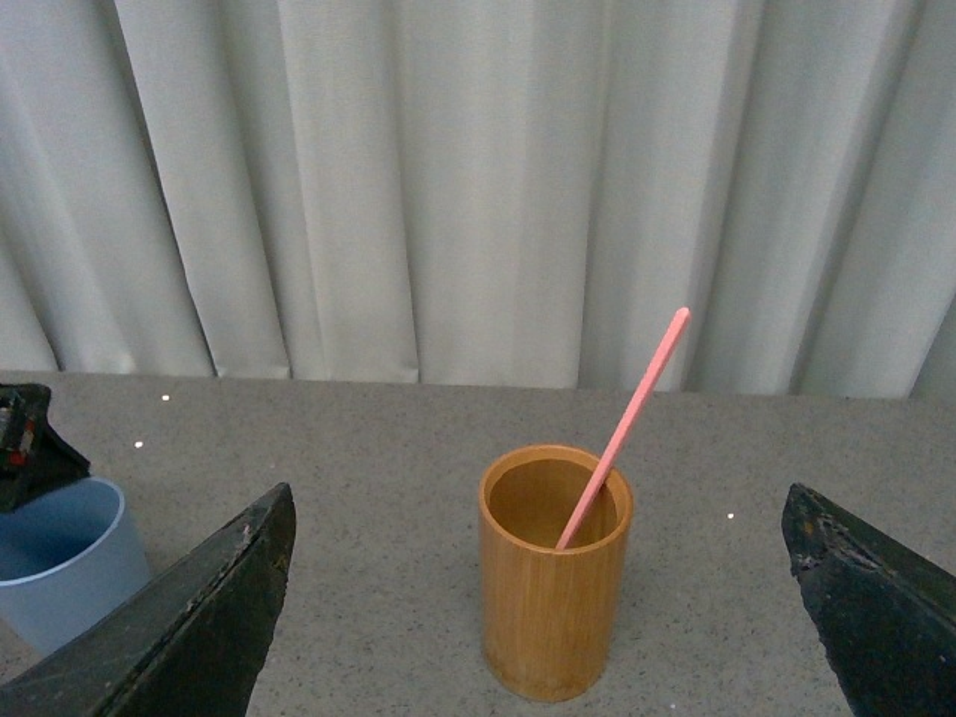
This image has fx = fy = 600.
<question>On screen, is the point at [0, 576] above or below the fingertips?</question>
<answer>Below</answer>
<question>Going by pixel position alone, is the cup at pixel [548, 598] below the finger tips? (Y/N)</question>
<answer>Y</answer>
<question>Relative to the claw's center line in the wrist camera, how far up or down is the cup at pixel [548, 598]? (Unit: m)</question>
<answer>Down by 0.181 meters</answer>
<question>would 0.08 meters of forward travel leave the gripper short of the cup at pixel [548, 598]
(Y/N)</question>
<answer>Y</answer>
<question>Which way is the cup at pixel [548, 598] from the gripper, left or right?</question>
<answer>Right</answer>
